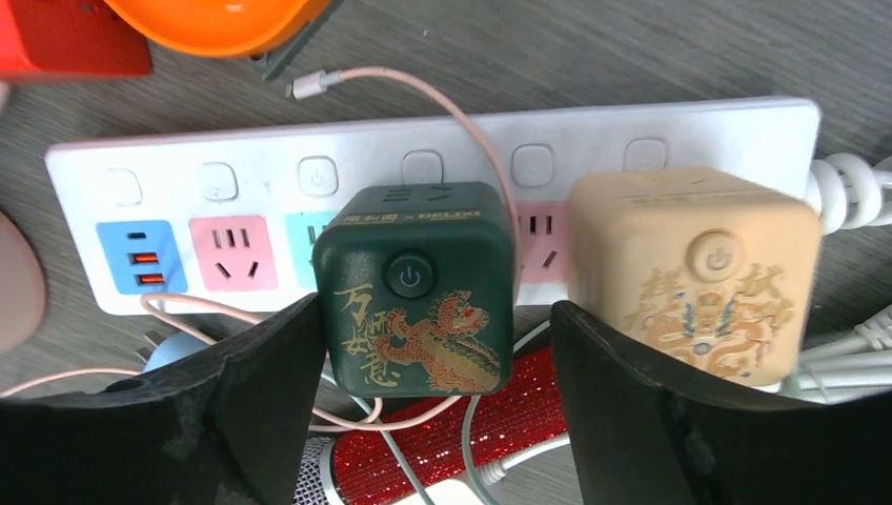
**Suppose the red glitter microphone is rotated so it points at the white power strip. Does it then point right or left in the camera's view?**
Left.

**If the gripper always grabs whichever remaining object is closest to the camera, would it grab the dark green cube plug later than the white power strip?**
No.

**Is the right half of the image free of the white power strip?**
Yes.

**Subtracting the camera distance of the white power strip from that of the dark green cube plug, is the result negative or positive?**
Negative.

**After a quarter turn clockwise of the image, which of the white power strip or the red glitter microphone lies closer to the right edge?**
The white power strip.

